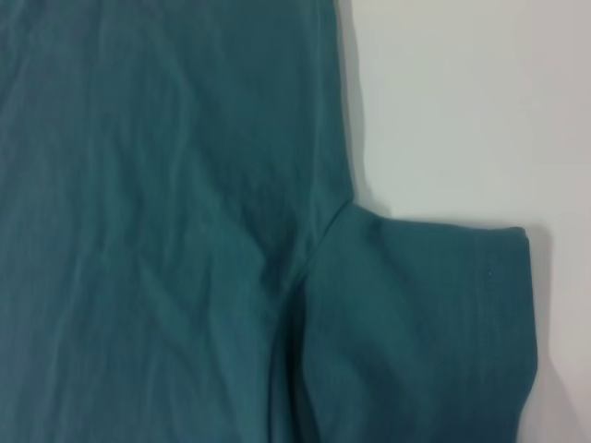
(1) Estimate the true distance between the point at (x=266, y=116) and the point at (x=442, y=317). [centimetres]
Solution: ~14.2 cm.
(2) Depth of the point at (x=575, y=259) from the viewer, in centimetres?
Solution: ~21.9 cm.
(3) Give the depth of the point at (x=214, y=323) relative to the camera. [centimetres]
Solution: ~26.7 cm.
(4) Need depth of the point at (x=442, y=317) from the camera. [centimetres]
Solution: ~23.0 cm.
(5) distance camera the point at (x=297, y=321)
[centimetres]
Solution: ~25.4 cm.
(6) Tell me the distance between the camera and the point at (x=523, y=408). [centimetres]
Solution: ~21.2 cm.
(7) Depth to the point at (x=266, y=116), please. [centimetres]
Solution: ~30.1 cm.
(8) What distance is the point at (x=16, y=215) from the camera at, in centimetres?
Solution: ~33.5 cm.
